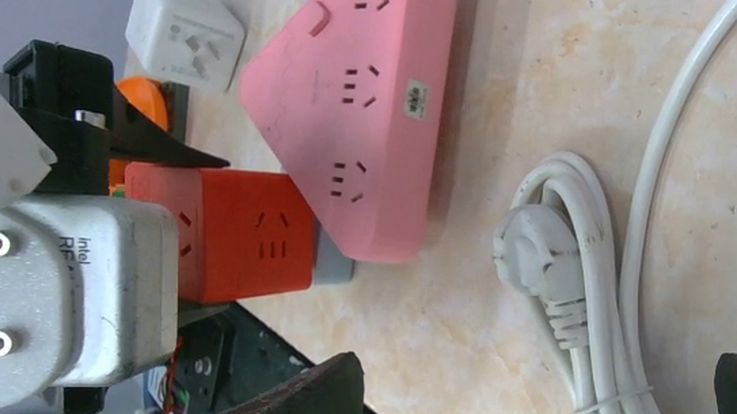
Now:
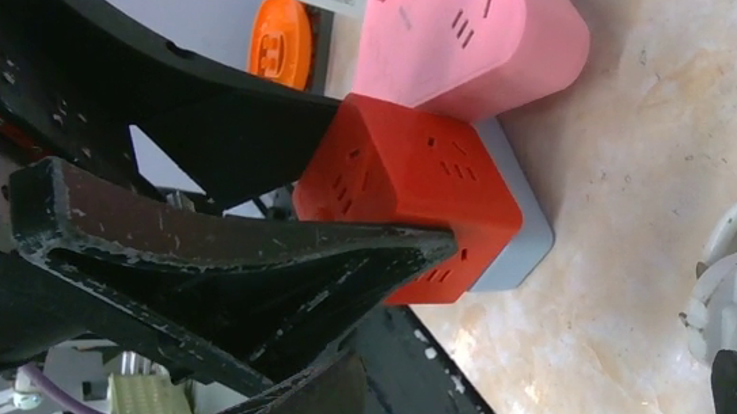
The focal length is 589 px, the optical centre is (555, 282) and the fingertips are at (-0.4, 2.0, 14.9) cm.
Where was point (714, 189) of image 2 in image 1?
[513, 176]
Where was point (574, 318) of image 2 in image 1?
[426, 303]
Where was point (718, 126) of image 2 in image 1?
[512, 132]
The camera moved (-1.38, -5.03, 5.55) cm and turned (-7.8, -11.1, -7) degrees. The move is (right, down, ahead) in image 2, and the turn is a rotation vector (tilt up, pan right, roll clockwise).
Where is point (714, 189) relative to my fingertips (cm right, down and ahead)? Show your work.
Match in image 1: (513, 176)
Lens distortion: small
With the camera's turn undone = (513, 176) rotated by (7.8, 11.1, 7) degrees = (647, 92)
Disparity in y = 92 - 189 = -97 px
Pixels from centre = 92 - 282 = -190 px
Depth = (focal length · move down - pixels from centre · move ahead) / disparity = (589 · (-5.03) - (-190) · 5.55) / (-97) = (-2962.67 - (-1054.5)) / (-97) = -1908.17 / (-97) = 19.7 cm
Right of the camera = (x - centre x) · depth / focal length = (714 - 555) · 19.7 / 589 = 5.3 cm
Down from the camera = (y - centre y) · depth / focal length = (189 - 282) · 19.7 / 589 = -3.1 cm
From the fingertips = (right, down, depth) - fingertips = (5.3, -3.1, 19.7) - (-0.4, 2.0, 14.9) = (5.7, -5.1, 4.8) cm
Is that point where the fingertips would close? no
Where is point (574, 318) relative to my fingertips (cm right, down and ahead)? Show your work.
Match in image 1: (426, 303)
Lens distortion: small
With the camera's turn undone = (426, 303) rotated by (7.8, 11.1, 7) degrees = (545, 214)
Disparity in y = 214 - 318 = -104 px
Pixels from centre = 214 - 282 = -68 px
Depth = (focal length · move down - pixels from centre · move ahead) / disparity = (589 · (-5.03) - (-68) · 5.55) / (-104) = (-2962.67 - (-377.4)) / (-104) = -2585.27 / (-104) = 24.9 cm
Right of the camera = (x - centre x) · depth / focal length = (574 - 555) · 24.9 / 589 = 0.8 cm
Down from the camera = (y - centre y) · depth / focal length = (318 - 282) · 24.9 / 589 = 1.5 cm
From the fingertips = (right, down, depth) - fingertips = (0.8, 1.5, 24.9) - (-0.4, 2.0, 14.9) = (1.2, -0.5, 10.0) cm
Is that point where the fingertips would close? no
